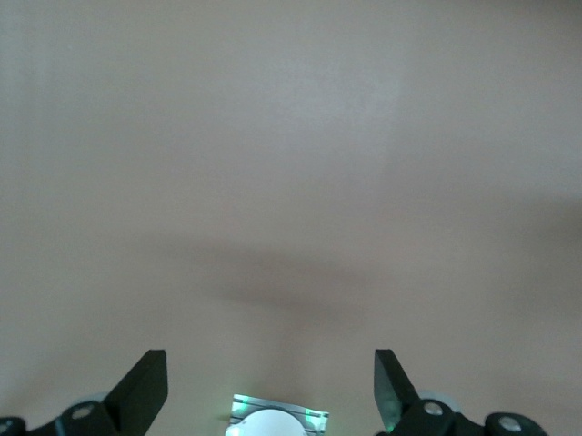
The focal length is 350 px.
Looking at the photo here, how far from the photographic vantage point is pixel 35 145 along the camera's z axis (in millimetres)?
636

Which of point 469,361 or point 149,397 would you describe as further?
point 469,361

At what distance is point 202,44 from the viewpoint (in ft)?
1.954

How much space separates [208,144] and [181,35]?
0.612 ft

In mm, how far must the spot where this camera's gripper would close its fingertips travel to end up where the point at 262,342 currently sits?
554

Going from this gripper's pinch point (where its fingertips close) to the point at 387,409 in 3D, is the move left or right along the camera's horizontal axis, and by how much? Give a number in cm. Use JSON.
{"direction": "right", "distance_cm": 4.5}

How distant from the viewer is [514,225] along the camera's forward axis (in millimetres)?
631

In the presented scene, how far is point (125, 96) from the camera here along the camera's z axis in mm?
615

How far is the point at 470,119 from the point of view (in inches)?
23.68

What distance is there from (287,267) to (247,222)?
4.38 inches

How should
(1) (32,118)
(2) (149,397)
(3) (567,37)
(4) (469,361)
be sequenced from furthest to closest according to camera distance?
(4) (469,361), (1) (32,118), (3) (567,37), (2) (149,397)

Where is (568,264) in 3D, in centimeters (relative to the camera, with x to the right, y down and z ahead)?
(50.3, 7.8, 63.9)

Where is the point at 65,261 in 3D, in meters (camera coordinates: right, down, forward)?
(-0.438, 0.075, 0.672)

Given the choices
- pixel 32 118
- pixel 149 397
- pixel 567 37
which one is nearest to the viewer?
pixel 149 397

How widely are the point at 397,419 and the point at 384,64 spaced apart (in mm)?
592

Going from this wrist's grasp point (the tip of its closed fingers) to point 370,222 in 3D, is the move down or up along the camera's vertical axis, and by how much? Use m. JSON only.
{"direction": "up", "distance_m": 0.062}

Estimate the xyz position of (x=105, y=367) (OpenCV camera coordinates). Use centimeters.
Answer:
(-38.2, 29.6, 71.0)

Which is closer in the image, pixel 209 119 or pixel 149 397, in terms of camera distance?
pixel 149 397

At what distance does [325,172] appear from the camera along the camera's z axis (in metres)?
0.625

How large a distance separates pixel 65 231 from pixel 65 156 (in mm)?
140

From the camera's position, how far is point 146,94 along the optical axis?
24.12 inches

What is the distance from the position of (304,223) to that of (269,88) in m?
0.244

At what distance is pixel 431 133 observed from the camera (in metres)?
0.608

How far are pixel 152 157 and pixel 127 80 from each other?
0.452ft

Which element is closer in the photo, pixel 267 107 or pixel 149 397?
pixel 149 397

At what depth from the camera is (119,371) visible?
0.710m

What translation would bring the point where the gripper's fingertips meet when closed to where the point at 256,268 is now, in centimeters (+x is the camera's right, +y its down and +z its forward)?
(-5.9, 2.5, 49.7)
